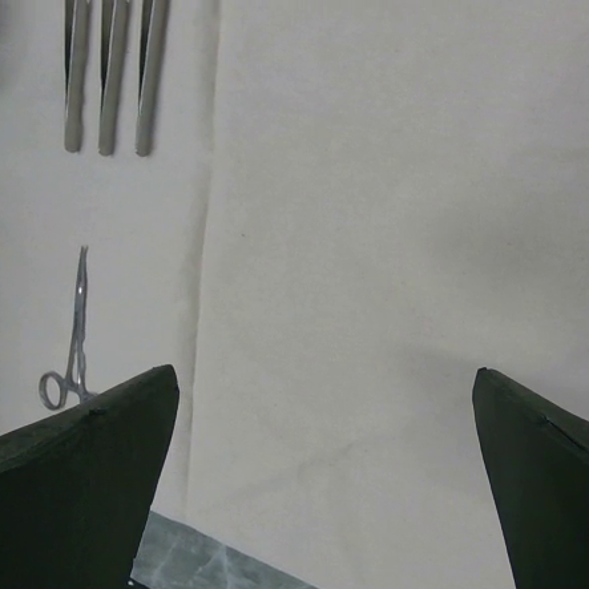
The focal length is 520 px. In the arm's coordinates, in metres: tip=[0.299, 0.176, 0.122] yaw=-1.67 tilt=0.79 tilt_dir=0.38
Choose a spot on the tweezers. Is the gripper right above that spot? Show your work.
Tweezers: at (152, 32)
Where the gripper would land: (431, 316)
Error right in the image: about -0.154 m
Error up in the image: about 0.142 m
Image right, in the arm's axes = (cos(yaw), sin(yaw)) = (cos(-1.67), sin(-1.67)) = (-0.099, -0.995)
Image up, in the arm's axes = (-sin(yaw), cos(yaw)) = (0.995, -0.099)
Move = error right * image right + error up * image up = -0.154 * (-0.099, -0.995) + 0.142 * (0.995, -0.099) = (0.157, 0.139) m
Target = tip + move = (0.299, 0.176) + (0.157, 0.139) = (0.456, 0.315) m
Length of the move = sqrt(0.157^2 + 0.139^2) = 0.210 m
Lined up (within 0.02 m)? 0.210 >= 0.02, so no
